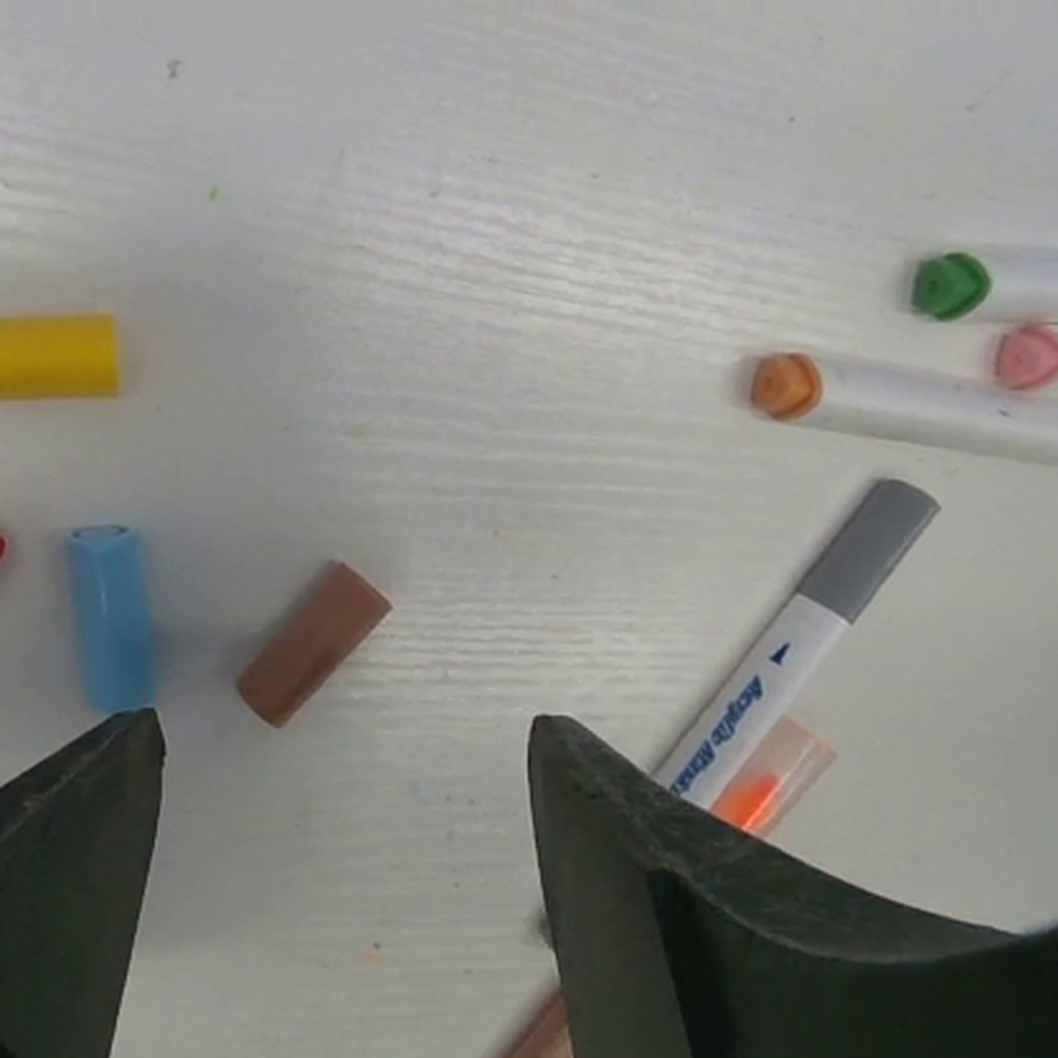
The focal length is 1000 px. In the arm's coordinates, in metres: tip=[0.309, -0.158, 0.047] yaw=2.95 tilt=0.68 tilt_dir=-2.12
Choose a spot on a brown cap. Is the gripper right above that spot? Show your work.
Brown cap: pixel (338, 615)
Going straight down, the gripper lands at: (304, 671)
Error right in the image: about 0.006 m
Error up in the image: about 0.010 m
Image right, in the arm's axes = (cos(yaw), sin(yaw)) = (cos(2.95), sin(2.95)) = (-0.982, 0.190)
Image up, in the arm's axes = (-sin(yaw), cos(yaw)) = (-0.190, -0.982)
Move = error right * image right + error up * image up = 0.006 * (-0.982, 0.190) + 0.010 * (-0.190, -0.982) = (-0.008, -0.009) m
New position = tip + move = (0.309, -0.158) + (-0.008, -0.009) = (0.301, -0.167) m
Distance to move = sqrt((-0.008)^2 + (-0.009)^2) = 0.012 m
Lined up (within 0.02 m)? 0.012 < 0.02, so yes
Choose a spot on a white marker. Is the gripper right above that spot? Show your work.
White marker: pixel (841, 394)
Going straight down, the gripper lands at: (304, 671)
Error right in the image: about 0.103 m
Error up in the image: about 0.047 m
Image right, in the arm's axes = (cos(yaw), sin(yaw)) = (cos(2.95), sin(2.95)) = (-0.982, 0.190)
Image up, in the arm's axes = (-sin(yaw), cos(yaw)) = (-0.190, -0.982)
Move = error right * image right + error up * image up = 0.103 * (-0.982, 0.190) + 0.047 * (-0.190, -0.982) = (-0.110, -0.027) m
New position = tip + move = (0.309, -0.158) + (-0.110, -0.027) = (0.199, -0.185) m
Distance to move = sqrt((-0.110)^2 + (-0.027)^2) = 0.113 m
Lined up (within 0.02 m)? 0.113 >= 0.02, so no
